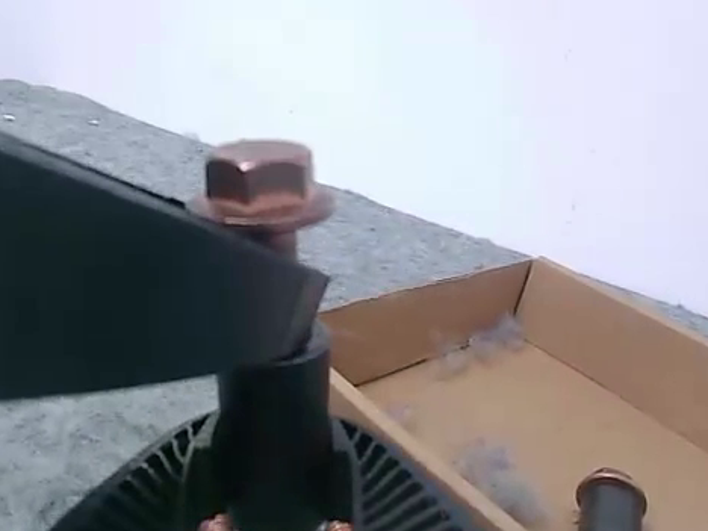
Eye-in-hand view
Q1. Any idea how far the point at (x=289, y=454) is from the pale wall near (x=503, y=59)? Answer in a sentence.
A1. The distance of the point at (x=289, y=454) from the pale wall near (x=503, y=59) is about 0.414 meters.

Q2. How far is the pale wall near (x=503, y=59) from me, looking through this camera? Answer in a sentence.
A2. The estimated depth of the pale wall near (x=503, y=59) from the camera is 0.474 meters.

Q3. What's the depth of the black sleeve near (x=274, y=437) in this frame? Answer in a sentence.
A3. The distance between the lens and the black sleeve near (x=274, y=437) is 0.111 meters.

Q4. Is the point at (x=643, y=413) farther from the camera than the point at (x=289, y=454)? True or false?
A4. True.

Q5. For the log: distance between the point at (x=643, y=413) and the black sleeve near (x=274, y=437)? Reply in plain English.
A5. Straight-line distance, the point at (x=643, y=413) to the black sleeve near (x=274, y=437): 0.256 meters.

